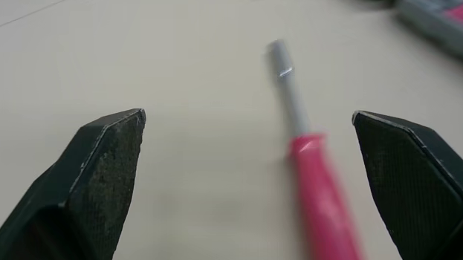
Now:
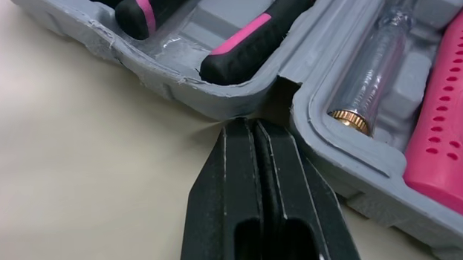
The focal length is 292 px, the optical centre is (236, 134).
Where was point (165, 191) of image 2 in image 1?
[335, 47]
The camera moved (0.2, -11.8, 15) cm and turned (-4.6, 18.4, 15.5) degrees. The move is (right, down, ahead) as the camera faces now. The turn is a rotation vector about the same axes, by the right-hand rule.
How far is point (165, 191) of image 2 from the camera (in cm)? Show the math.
Match in image 1: (335, 47)
Lens distortion: small
Without the rotation = (335, 47) rotated by (4.6, -18.4, -15.5) degrees = (211, 14)
Parallax in y = 14 - 191 = -177 px
Pixels from centre = 14 - 134 = -120 px
Depth = (focal length × move down - pixels from centre × move ahead) / parallax = (292 × (-11.8) - (-120) × 15) / (-177) = (-3445.6 - (-1800)) / (-177) = -1645.6 / (-177) = 9.3 cm
